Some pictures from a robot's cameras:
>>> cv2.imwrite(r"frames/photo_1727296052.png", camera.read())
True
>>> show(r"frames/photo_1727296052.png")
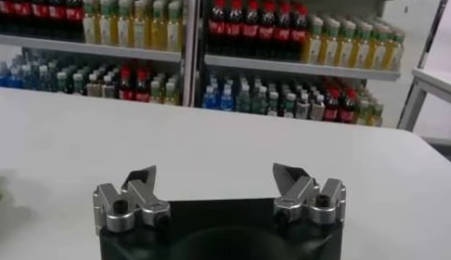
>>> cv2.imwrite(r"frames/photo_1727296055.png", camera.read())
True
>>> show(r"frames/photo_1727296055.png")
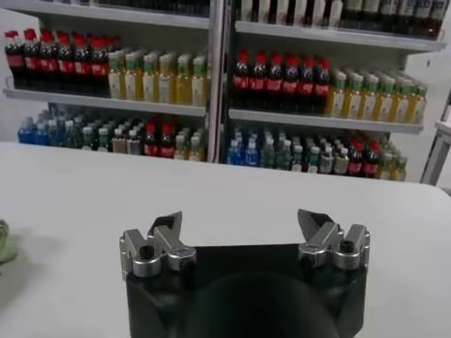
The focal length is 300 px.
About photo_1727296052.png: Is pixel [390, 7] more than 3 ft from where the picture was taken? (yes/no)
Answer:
Yes
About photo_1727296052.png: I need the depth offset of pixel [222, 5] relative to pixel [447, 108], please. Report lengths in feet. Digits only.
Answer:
-2.7
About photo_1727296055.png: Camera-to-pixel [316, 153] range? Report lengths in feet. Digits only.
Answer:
4.5
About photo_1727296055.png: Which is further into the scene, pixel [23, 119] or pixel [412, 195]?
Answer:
pixel [23, 119]
